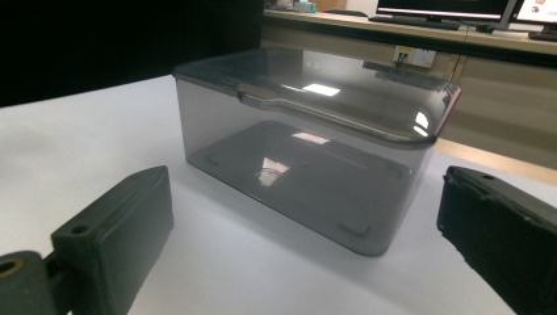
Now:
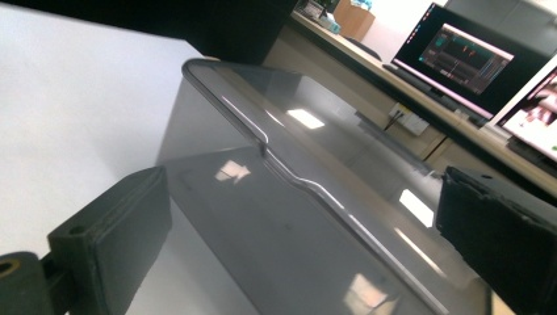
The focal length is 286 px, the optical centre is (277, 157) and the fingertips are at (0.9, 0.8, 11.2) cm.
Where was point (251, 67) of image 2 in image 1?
[234, 54]
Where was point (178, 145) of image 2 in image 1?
[196, 136]
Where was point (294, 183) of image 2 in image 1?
[267, 107]
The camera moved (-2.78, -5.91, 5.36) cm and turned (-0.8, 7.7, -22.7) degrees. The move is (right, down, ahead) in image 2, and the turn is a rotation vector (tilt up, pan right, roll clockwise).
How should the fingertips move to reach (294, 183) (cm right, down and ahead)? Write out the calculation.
In image 1: (267, 107)
Lens distortion: small
Corrected for the turn = (267, 107) rotated by (0.8, -7.7, 22.7) degrees = (250, 95)
Shift in y = 95 - 183 = -88 px
Pixels from centre = 95 - 157 = -62 px
Depth = (focal length * move down - pixels from centre * move ahead) / shift = (286 * (-5.91) - (-62) * 5.36) / (-88) = (-1690.26 - (-332.32)) / (-88) = -1357.94 / (-88) = 15.4 cm
Right of the camera = (x - centre x) * depth / focal length = (294 - 277) * 15.4 / 286 = 0.9 cm
Down from the camera = (y - centre y) * depth / focal length = (183 - 157) * 15.4 / 286 = 1.4 cm
From the fingertips = (right, down, depth) - fingertips = (0.9, 1.4, 15.4) - (0.9, 0.8, 11.2) = (0.0, 0.6, 4.2) cm
Between the fingers? no
